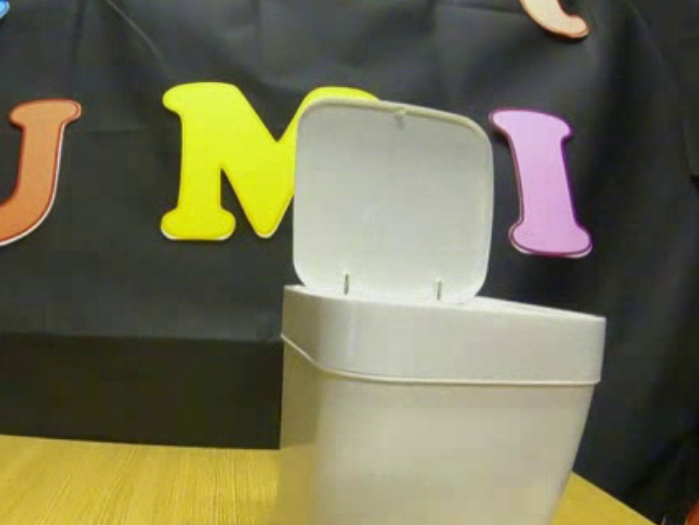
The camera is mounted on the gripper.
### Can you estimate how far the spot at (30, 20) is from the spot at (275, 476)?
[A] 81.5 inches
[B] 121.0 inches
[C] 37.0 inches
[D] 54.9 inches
C

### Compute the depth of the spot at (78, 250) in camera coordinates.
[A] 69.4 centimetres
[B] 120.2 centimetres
A

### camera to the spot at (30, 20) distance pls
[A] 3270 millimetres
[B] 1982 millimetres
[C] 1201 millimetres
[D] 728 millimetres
D

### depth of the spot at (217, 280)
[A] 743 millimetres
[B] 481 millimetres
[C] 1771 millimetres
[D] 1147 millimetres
A

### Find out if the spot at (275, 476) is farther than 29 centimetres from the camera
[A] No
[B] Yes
B

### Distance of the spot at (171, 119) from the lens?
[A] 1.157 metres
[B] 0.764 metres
B

